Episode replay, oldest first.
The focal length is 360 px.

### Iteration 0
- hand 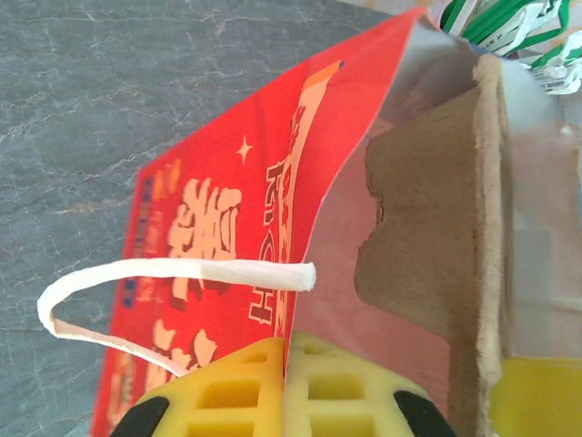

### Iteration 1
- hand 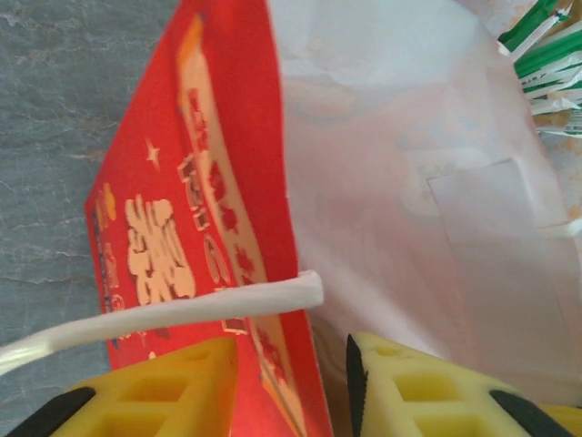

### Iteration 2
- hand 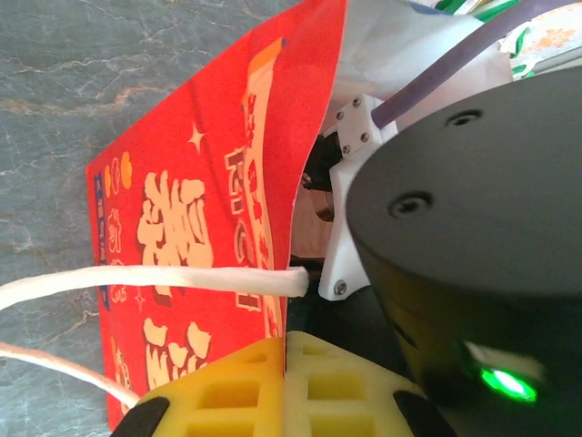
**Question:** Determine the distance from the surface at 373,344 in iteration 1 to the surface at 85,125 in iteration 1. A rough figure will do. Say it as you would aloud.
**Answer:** three hundred five millimetres

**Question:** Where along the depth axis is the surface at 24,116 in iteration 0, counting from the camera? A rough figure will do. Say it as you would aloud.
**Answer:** three hundred thirty-three millimetres


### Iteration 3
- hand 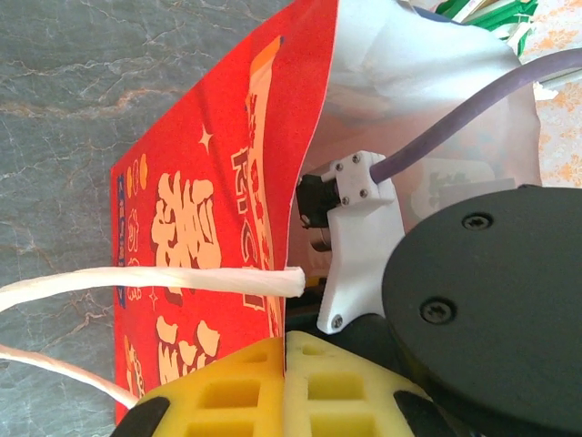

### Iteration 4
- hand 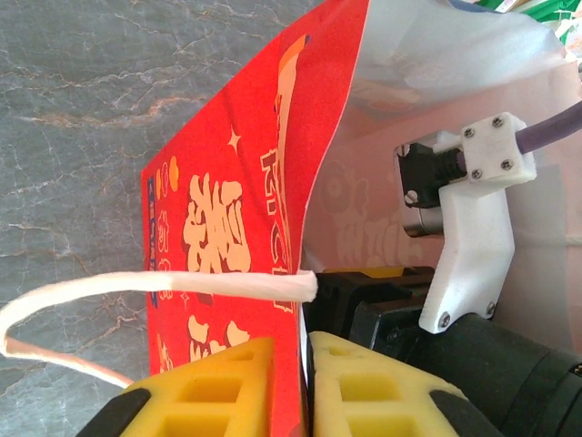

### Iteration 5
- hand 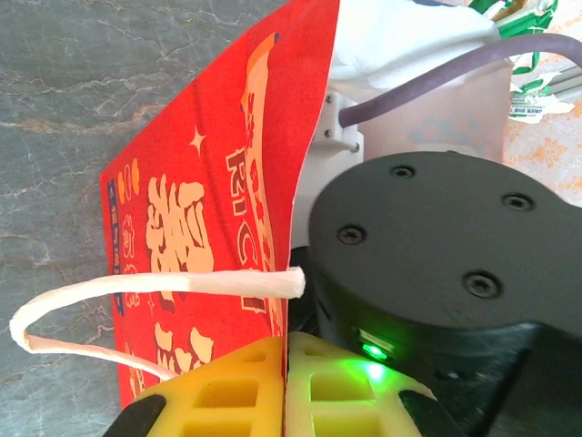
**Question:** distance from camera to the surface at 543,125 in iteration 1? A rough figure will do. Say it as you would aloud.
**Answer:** three hundred twenty-three millimetres

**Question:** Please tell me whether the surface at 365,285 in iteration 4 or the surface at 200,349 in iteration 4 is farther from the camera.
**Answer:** the surface at 200,349 in iteration 4

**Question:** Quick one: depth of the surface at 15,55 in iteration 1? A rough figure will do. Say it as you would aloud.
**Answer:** two hundred seventy-nine millimetres

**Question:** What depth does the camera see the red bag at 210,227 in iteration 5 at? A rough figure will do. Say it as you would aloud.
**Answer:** one hundred thirty-nine millimetres

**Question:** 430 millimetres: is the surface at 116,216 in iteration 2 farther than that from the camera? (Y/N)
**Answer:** N

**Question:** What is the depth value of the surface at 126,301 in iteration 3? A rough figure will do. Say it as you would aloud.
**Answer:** two hundred fifty millimetres

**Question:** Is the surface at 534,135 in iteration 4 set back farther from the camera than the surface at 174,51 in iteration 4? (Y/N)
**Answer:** N

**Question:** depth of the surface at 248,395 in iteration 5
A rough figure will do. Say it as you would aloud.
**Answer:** seventy millimetres

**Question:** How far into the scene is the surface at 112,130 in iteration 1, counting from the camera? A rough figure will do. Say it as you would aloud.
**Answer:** three hundred seven millimetres

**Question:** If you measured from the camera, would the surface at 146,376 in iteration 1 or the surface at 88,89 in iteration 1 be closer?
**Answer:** the surface at 146,376 in iteration 1

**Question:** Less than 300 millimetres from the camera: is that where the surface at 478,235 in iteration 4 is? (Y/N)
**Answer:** Y

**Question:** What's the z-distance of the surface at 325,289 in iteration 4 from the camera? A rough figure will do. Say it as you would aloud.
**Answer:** one hundred thirty-seven millimetres

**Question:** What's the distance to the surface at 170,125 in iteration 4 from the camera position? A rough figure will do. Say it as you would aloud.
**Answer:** three hundred twenty-two millimetres

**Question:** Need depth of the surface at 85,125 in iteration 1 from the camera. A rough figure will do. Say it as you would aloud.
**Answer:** two hundred ninety-seven millimetres

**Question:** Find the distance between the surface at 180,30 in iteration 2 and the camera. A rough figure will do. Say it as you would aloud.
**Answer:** three hundred forty-seven millimetres

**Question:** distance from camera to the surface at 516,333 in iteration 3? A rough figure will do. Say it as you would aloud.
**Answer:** sixty-one millimetres

